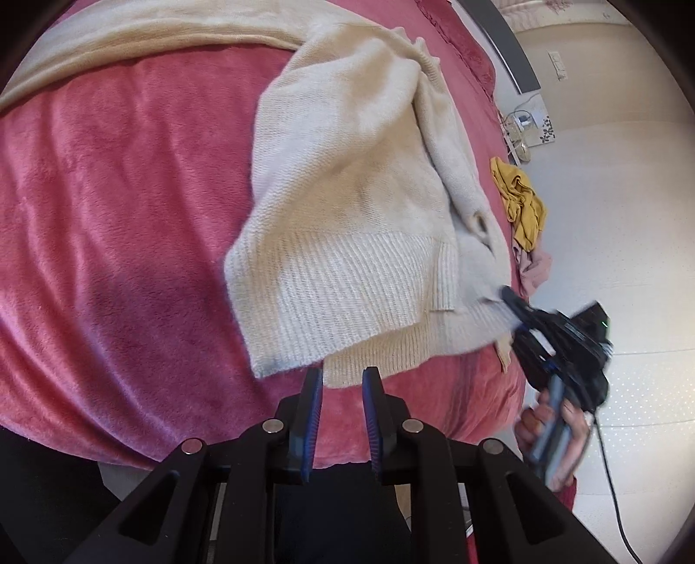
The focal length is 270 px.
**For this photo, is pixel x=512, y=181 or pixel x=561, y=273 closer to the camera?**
pixel x=512, y=181

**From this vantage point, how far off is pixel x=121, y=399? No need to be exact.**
approximately 10cm

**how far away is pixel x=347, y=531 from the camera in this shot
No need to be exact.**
approximately 20cm

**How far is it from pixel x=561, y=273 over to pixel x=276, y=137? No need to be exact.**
approximately 181cm

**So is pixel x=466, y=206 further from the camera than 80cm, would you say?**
no

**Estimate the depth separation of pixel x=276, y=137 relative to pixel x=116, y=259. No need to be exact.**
approximately 5cm

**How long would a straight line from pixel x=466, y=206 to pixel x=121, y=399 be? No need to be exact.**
approximately 42cm

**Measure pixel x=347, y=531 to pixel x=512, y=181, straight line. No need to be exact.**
approximately 80cm

